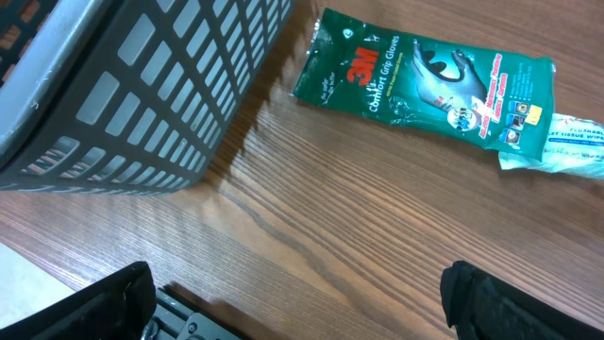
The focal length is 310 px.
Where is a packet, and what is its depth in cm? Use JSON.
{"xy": [462, 91], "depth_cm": 37.2}
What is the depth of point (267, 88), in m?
0.409
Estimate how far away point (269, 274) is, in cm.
35.9
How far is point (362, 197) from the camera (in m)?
0.374
